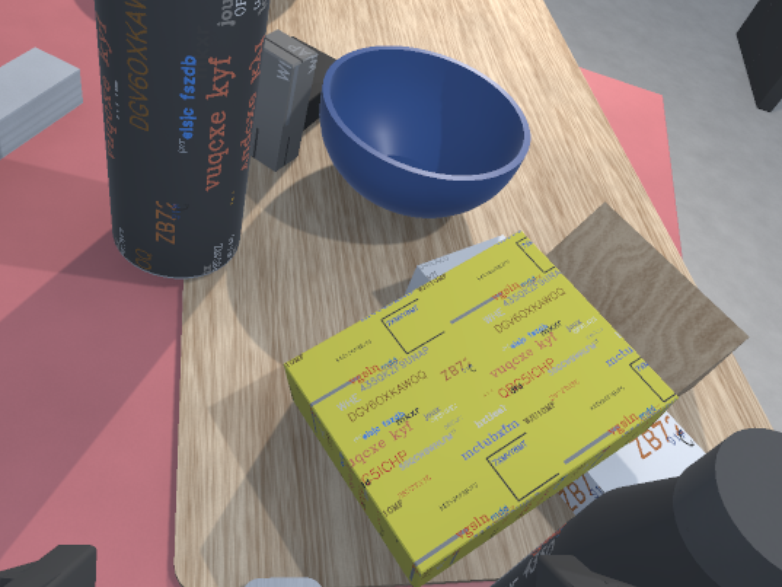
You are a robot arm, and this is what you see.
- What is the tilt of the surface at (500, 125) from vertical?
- 10°
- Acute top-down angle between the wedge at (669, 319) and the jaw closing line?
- 56°
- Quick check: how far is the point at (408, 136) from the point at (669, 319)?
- 16.1 centimetres
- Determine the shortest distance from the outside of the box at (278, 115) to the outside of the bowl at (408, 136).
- 0.5 centimetres
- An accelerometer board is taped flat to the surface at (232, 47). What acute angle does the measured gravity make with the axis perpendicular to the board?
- 90°
